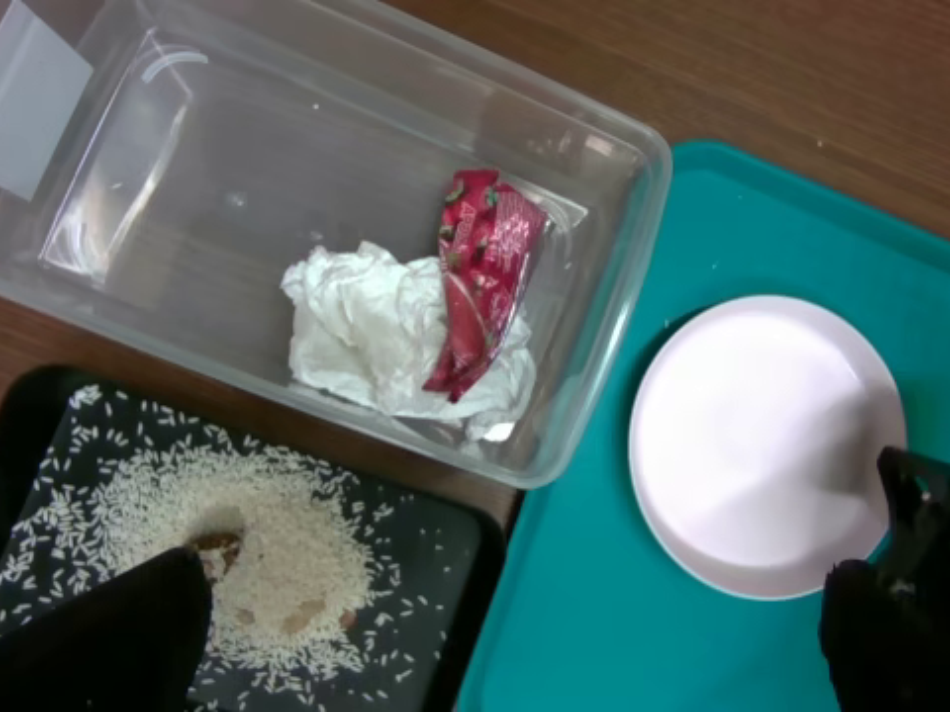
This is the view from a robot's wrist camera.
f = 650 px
Q: The gripper needs to line up with the black tray at (30, 428); what side-to-side move does that take?
A: left: 269 mm
Q: If the end effector travels 100 mm straight along where it's pointed, does it stop short of the teal tray at (610, 635)? Answer yes or no.
A: yes
Q: Estimate how far the teal tray at (610, 635) sits to the left or right of the gripper tips.
A: right: 57 mm
Q: i need the depth for the black tray at (30, 428)
A: roughly 351 mm
